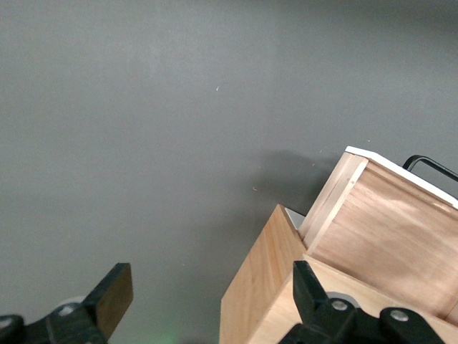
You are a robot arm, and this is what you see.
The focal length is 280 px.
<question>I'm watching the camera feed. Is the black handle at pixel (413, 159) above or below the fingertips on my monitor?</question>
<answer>The black handle at pixel (413, 159) appears above the fingertips in the shot.</answer>
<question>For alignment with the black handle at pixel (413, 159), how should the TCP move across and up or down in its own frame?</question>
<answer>The in-plane displacement from the gripper axis to the black handle at pixel (413, 159) amounts to 26.6 centimetres right and 6.4 centimetres up.</answer>
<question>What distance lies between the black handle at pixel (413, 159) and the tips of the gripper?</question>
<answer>The fingertips are 35.7 centimetres from the black handle at pixel (413, 159).</answer>
